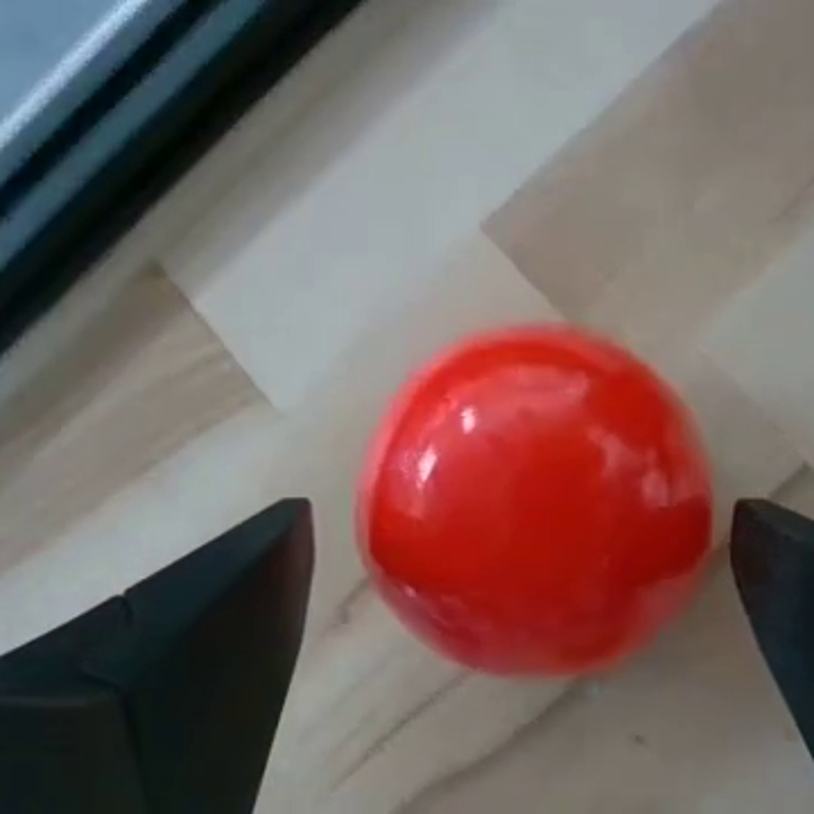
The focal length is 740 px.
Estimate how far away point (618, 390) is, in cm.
10.8
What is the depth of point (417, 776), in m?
0.141
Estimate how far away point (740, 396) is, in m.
0.134
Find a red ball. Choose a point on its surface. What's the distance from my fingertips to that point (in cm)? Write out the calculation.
Where the fingertips would meet: at (545, 527), depth: about 10.9 cm
Red ball: at (534, 500), depth: about 10.3 cm
Ahead = object depth - fingertip depth = 10.3 - 10.9 = -0.6 cm
Right of the fingertips: about -0.2 cm
Down from the fingertips: about -0.5 cm
Straight-line distance = sqrt(ahead^2 + right^2 + down^2) = sqrt((-0.6)^2 + (-0.2)^2 + (-0.5)^2) = 0.8 cm
